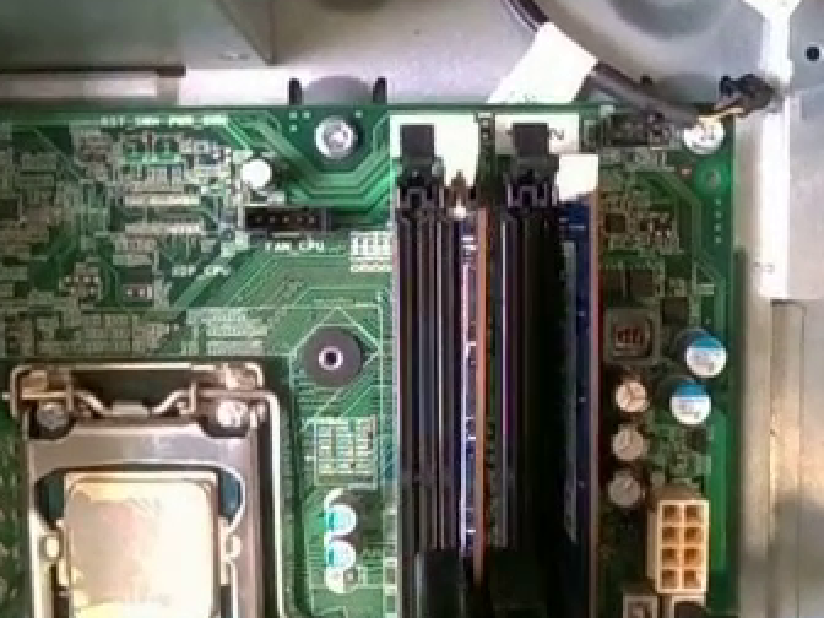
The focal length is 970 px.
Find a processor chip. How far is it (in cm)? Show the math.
Position in the image: (143, 560)
Opposite edges: (63, 554), (218, 547)
Size in the image = sqrt((218 - 63)^2 + (554 - 547)^2) = 155 px
Actual size ≈ 3.0 cm
Depth = focal length * actual size / size in the image = 970 * 3.0 / 155 = 18.8 cm
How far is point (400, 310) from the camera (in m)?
0.183
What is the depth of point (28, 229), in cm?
19.1
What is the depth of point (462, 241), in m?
0.178
